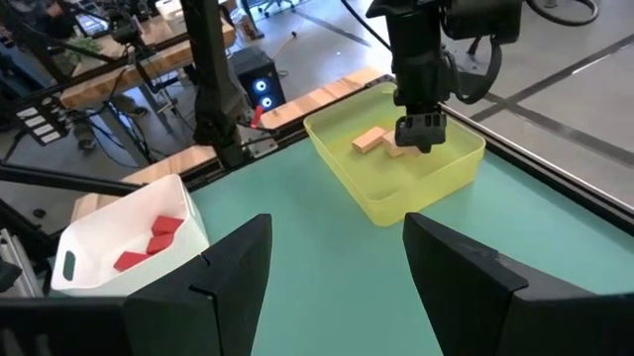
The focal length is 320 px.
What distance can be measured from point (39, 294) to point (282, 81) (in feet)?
8.616

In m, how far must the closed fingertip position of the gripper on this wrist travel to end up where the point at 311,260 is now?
0.348

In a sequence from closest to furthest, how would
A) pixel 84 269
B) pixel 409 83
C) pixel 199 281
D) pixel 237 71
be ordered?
pixel 199 281
pixel 409 83
pixel 84 269
pixel 237 71

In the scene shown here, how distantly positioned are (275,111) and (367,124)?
249 mm

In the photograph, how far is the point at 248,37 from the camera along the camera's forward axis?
12.389ft

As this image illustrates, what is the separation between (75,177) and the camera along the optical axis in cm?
50.8

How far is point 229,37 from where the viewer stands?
1448mm

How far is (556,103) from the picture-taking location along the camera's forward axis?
181.6 cm

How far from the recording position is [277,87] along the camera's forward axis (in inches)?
82.64

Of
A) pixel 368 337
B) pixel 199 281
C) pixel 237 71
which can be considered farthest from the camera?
pixel 237 71

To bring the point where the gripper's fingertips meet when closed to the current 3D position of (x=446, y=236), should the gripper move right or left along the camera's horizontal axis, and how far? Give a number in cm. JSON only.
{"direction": "right", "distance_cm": 2.4}

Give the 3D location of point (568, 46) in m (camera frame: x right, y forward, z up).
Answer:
(1.741, 2.188, 0.882)

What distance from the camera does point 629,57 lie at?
1.935 m

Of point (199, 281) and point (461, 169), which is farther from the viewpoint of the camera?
point (461, 169)

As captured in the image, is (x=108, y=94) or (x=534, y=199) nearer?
(x=534, y=199)

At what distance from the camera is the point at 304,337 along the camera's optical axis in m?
0.369

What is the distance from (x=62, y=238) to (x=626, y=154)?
2.049 metres

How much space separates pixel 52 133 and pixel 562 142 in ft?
8.051

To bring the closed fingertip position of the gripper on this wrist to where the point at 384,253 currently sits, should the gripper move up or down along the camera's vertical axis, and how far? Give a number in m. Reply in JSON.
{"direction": "down", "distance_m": 0.084}

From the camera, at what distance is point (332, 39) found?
338.1cm

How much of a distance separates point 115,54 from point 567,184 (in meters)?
1.682

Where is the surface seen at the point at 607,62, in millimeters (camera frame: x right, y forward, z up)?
(1796, 1956, 689)

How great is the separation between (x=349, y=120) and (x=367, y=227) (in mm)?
248

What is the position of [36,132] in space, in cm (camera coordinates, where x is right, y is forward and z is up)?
(-125.7, 143.8, 19.5)

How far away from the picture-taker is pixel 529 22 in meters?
2.575

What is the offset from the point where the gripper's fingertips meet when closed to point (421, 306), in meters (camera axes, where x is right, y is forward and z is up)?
(0.110, 0.253, -0.129)

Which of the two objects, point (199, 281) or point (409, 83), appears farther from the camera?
point (409, 83)
